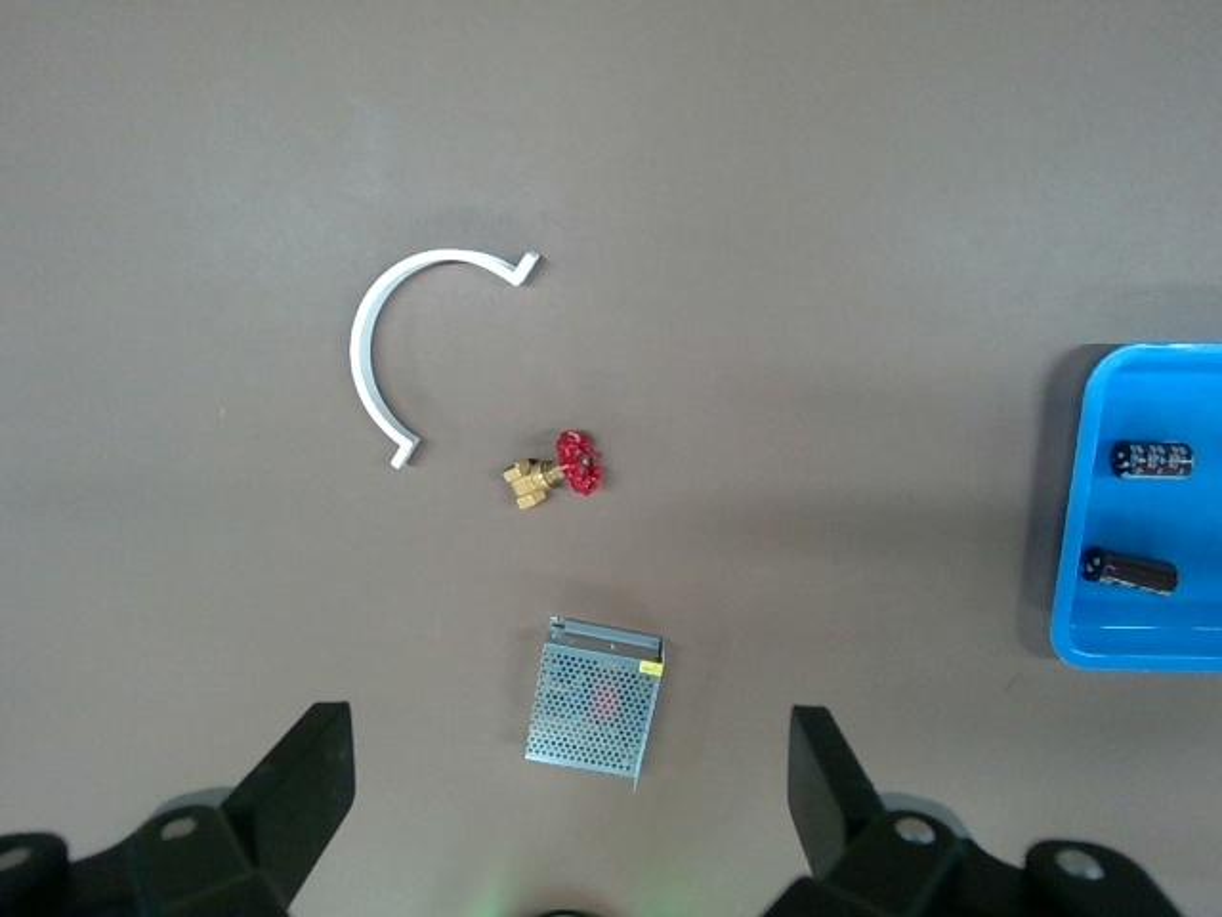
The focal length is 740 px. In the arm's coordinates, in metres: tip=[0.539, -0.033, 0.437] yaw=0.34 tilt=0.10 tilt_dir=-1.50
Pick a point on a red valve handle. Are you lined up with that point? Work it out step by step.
Red valve handle: pixel (579, 463)
Spot straight below the gripper: (618, 444)
Gap right in the picture ≈ -0.029 m
Gap up in the picture ≈ -0.008 m
Picture right, in the arm's axes = (cos(yaw), sin(yaw)) = (cos(0.34), sin(0.34)) = (0.943, 0.333)
Picture up, in the arm's axes = (-sin(yaw), cos(yaw)) = (-0.333, 0.943)
Move = gap right * picture right + gap up * picture up = -0.029 * (0.943, 0.333) + (-0.008) * (-0.333, 0.943) = (-0.025, -0.017) m
Target = tip + move = (0.539, -0.033) + (-0.025, -0.017) = (0.514, -0.050) m
Distance to move = sqrt((-0.025)^2 + (-0.017)^2) = 0.030 m
Lined up (within 0.02 m)? 0.030 >= 0.02, so no
